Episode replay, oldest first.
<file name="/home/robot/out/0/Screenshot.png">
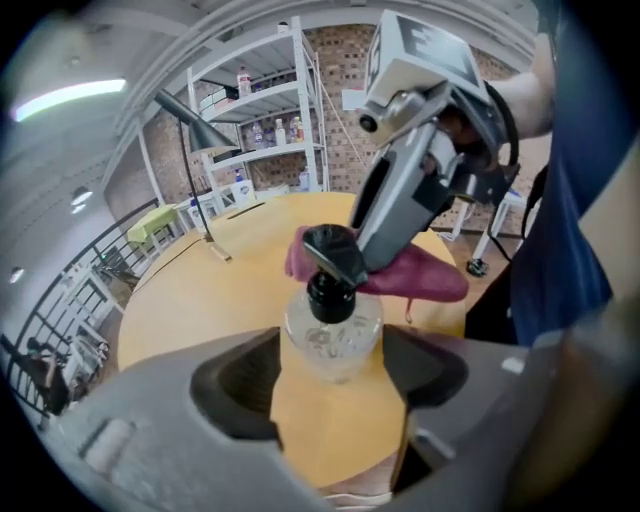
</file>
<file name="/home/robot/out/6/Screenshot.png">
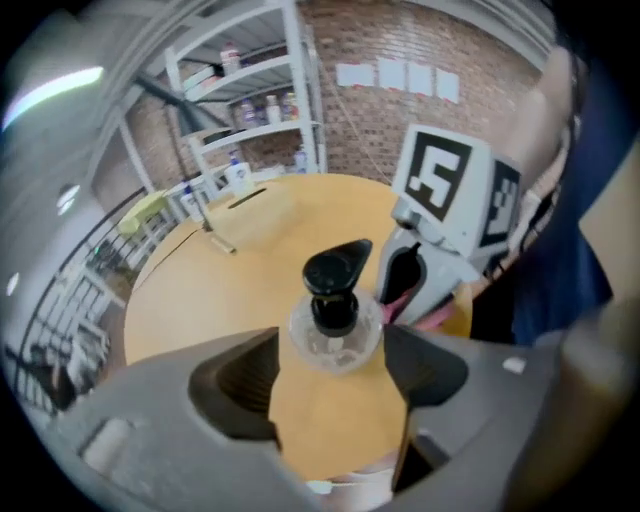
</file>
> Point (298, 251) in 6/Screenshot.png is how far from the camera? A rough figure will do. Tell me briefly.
Somewhere near 13 inches.
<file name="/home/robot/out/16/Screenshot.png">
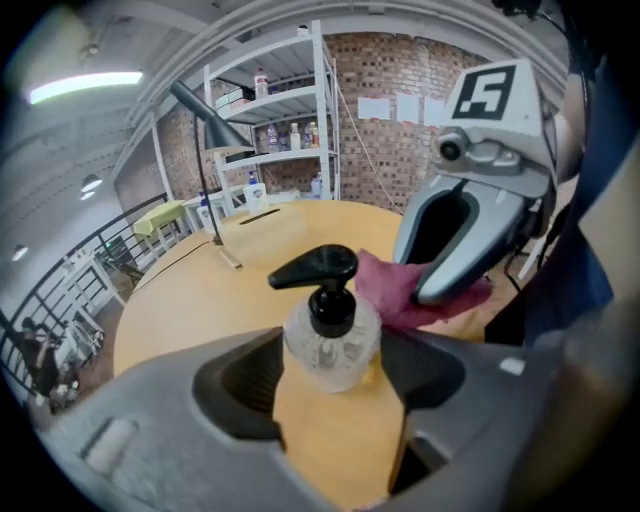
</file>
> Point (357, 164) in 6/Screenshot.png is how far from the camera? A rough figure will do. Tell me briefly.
54 inches, roughly.
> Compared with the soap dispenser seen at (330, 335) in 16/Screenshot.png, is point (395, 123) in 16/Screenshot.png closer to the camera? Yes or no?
No.
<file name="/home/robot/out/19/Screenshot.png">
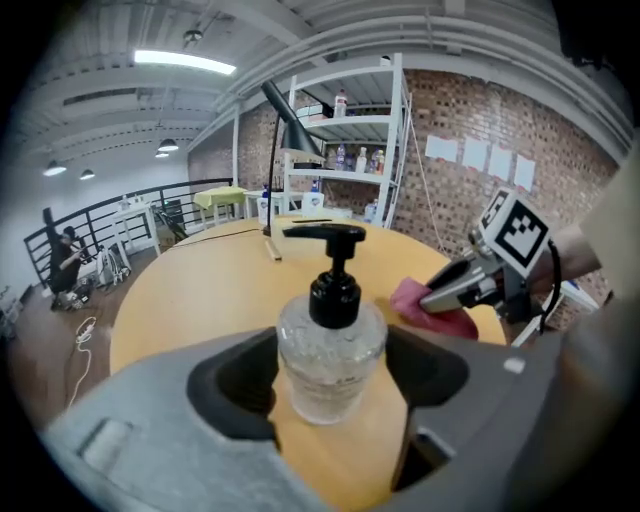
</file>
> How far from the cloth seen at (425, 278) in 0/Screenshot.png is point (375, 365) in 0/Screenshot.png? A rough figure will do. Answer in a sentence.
It's about 5 inches.
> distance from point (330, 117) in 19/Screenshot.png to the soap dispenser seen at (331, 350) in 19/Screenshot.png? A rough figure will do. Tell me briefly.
Looks like 59 inches.
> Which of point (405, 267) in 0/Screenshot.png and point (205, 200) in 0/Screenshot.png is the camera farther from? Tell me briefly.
Farther: point (205, 200) in 0/Screenshot.png
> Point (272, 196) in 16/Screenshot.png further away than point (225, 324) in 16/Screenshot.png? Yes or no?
Yes.
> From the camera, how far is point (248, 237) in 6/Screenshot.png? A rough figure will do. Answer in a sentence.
It's 14 inches away.
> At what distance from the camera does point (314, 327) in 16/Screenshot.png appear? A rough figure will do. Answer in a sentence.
I'd say 3 inches.
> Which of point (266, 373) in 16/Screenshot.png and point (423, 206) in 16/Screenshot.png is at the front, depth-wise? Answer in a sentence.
Point (266, 373) in 16/Screenshot.png is closest.
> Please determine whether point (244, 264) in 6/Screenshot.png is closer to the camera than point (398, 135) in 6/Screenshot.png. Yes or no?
Yes.
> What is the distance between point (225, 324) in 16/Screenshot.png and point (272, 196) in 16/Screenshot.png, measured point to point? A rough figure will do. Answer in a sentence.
The distance is about 47 inches.
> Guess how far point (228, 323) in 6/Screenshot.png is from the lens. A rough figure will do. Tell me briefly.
About 8 inches from the camera.
